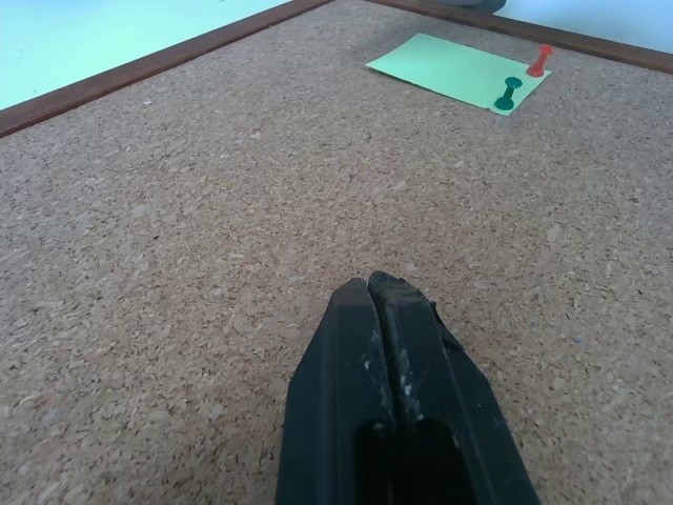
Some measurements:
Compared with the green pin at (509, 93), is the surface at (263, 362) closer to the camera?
yes
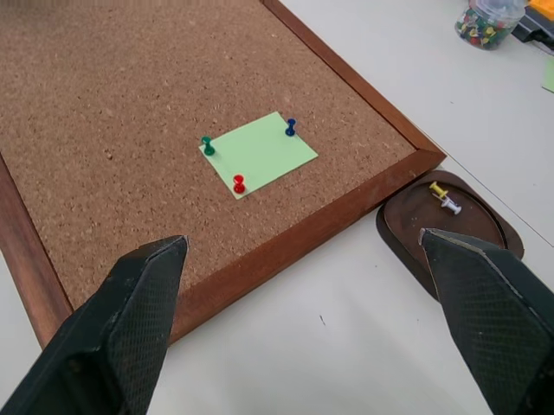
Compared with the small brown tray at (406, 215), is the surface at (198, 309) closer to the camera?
yes
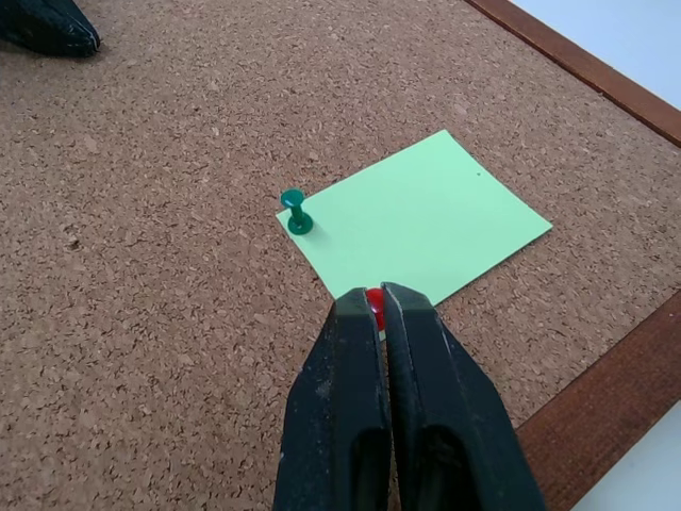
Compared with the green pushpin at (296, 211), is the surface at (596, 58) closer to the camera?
no
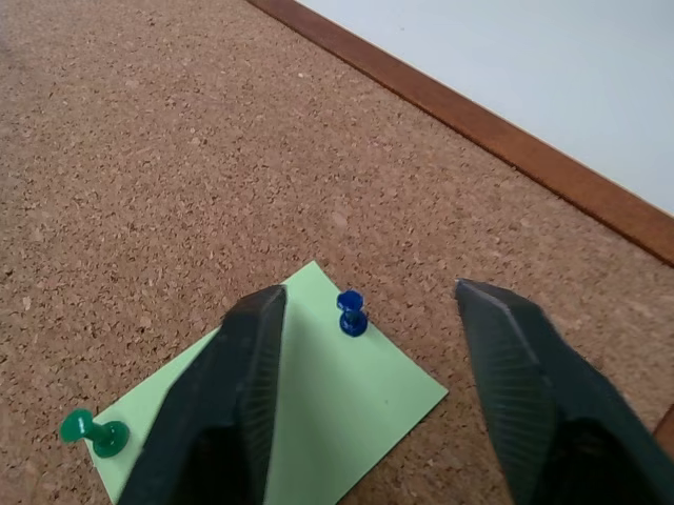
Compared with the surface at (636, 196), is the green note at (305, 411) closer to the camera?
yes
